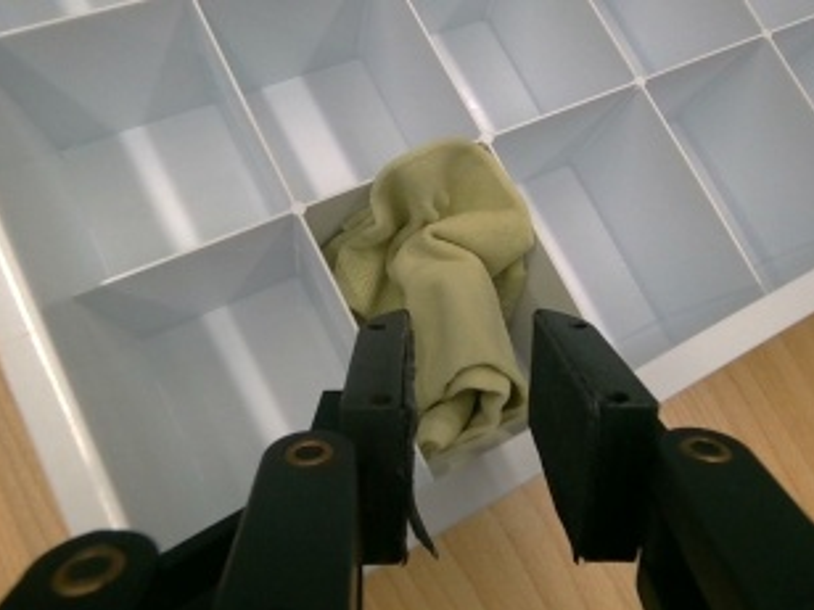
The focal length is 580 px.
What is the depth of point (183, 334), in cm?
18.8
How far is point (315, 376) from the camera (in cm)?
19.4
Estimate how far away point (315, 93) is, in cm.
22.0
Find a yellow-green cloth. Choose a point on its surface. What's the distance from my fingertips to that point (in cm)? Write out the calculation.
Where the fingertips would meet: at (470, 350), depth ≈ 11.2 cm
Yellow-green cloth: at (426, 252), depth ≈ 16.6 cm
Ahead = object depth - fingertip depth = 16.6 - 11.2 = 5.4 cm
Right of the fingertips ≈ -0.8 cm
Down from the fingertips ≈ -2.5 cm
Total distance = sqrt(ahead^2 + right^2 + down^2) = sqrt(5.4^2 + (-0.8)^2 + (-2.5)^2) = 6.0 cm
